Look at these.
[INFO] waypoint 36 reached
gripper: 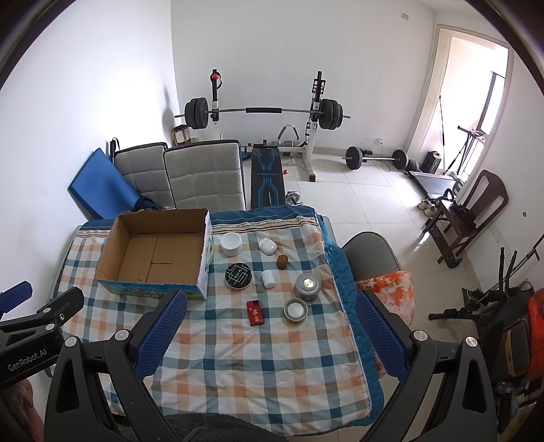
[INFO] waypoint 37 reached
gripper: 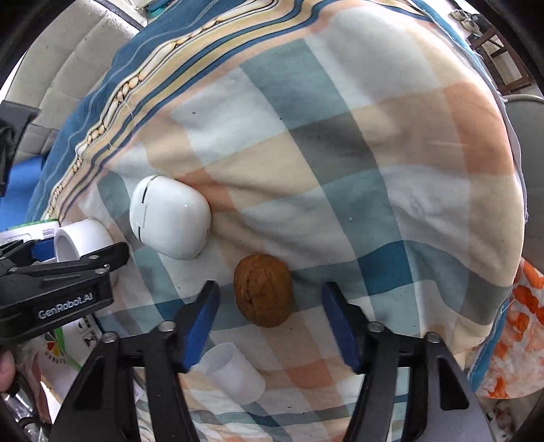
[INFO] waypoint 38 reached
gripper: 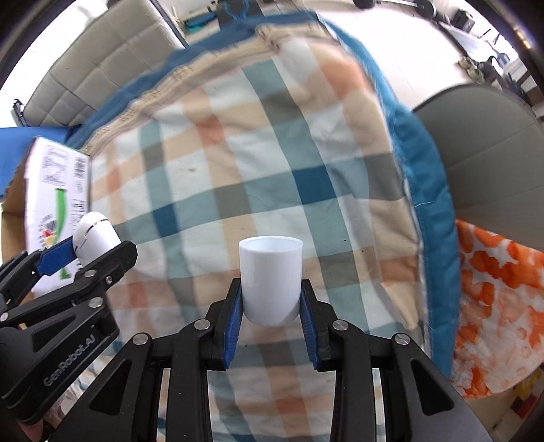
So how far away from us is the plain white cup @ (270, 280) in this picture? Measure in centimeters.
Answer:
about 9.5 cm
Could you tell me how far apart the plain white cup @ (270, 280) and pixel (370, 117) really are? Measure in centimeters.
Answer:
about 11.3 cm
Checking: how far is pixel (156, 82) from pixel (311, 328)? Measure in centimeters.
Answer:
about 28.2 cm
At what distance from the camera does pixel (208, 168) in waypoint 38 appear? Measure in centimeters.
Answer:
about 18.5 cm
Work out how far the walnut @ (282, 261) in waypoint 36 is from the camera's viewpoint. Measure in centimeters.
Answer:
about 59.8 cm
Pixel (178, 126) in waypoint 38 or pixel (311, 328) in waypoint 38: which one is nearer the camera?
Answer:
pixel (311, 328) in waypoint 38
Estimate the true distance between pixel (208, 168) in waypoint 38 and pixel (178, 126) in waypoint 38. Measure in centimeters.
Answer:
about 6.3 cm
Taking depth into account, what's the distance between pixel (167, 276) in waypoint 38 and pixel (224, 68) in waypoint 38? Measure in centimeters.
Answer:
about 21.4 cm
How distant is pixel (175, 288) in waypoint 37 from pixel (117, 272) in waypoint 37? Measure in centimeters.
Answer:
about 6.4 cm
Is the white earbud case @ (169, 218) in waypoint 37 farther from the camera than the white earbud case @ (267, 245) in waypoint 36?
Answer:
no
